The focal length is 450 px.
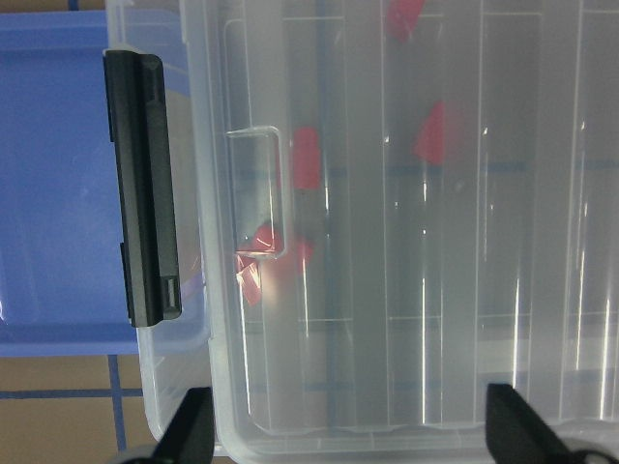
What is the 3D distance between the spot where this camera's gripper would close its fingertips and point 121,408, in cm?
43.8

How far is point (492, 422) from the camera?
0.461 feet

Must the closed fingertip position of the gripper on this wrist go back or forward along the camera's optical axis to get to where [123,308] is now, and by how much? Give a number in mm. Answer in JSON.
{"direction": "forward", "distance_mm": 323}

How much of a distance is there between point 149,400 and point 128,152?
0.563ft

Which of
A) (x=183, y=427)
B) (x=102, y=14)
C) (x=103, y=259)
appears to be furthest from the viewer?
(x=103, y=259)

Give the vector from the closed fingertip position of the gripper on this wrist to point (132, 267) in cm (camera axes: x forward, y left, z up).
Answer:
(13.9, 13.2, 3.5)

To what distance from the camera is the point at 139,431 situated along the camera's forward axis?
0.513m

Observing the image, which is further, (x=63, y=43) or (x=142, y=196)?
(x=63, y=43)

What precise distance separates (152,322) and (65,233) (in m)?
0.230

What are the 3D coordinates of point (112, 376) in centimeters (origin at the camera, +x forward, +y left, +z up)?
(50.0, 22.2, -15.9)

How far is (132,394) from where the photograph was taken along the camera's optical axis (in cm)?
50.5

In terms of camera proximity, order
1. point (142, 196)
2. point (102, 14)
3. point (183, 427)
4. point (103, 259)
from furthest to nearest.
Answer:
point (103, 259) → point (102, 14) → point (142, 196) → point (183, 427)

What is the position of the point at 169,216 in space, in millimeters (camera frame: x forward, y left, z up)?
(303, 96, 12)

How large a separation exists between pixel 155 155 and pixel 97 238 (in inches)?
8.65

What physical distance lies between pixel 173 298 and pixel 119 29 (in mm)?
176

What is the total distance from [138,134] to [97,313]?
274mm

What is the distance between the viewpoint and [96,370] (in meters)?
0.498

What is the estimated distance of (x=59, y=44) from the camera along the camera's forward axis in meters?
0.433

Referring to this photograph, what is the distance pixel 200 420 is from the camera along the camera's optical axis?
13.0cm

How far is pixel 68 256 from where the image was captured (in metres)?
0.473

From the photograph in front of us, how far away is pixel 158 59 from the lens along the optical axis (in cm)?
28.8

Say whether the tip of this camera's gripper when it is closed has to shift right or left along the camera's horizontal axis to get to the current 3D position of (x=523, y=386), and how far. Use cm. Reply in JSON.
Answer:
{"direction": "right", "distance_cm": 12.4}

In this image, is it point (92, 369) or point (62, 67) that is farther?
point (92, 369)

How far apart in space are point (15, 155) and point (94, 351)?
8.57 inches

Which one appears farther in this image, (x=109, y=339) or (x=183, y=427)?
(x=109, y=339)

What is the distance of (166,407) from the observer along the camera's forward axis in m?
0.325

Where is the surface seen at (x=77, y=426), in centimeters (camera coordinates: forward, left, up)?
(51.2, 26.8, -22.1)
